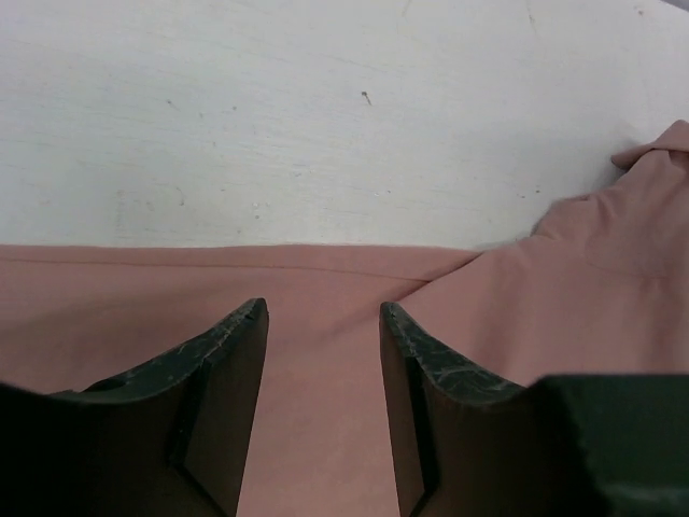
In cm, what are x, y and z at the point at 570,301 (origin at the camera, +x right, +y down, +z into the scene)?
(17.8, 2.9, 32.0)

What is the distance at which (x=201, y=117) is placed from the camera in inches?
9.82

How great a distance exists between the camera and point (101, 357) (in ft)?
0.72

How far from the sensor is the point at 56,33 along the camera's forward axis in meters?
0.23

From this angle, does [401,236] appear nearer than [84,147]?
No

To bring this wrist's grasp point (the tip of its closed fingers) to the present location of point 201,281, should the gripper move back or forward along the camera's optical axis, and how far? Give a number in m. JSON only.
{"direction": "forward", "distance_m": 0.089}

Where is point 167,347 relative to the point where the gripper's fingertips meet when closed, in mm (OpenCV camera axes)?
(-87, 29, 80)

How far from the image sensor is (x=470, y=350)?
28.6 centimetres

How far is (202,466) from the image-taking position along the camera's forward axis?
85 millimetres

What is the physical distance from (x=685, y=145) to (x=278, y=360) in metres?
0.35

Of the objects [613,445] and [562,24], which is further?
[562,24]

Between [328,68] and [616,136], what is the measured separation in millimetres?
258

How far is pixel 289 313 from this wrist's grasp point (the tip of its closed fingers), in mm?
106

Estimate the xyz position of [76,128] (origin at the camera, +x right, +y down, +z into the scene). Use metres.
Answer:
(-0.141, -0.073, 0.228)

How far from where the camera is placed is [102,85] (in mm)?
234

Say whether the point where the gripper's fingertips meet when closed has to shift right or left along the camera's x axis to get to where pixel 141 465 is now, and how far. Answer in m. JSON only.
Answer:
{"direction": "left", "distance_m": 0.023}

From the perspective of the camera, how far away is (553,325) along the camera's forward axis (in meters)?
0.31

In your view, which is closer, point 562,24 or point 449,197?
point 449,197

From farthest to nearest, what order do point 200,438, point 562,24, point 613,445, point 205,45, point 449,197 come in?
point 562,24 > point 449,197 > point 205,45 > point 200,438 > point 613,445

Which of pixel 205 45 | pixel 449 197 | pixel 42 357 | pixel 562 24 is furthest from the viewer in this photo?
pixel 562 24

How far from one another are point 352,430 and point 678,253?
0.31 metres

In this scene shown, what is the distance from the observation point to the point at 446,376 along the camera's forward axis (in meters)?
0.08

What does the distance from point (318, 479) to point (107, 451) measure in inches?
8.56

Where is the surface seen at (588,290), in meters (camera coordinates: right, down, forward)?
(0.196, 0.022, 0.326)

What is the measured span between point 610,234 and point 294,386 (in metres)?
0.28

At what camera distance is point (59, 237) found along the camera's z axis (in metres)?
0.22

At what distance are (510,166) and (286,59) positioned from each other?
180mm
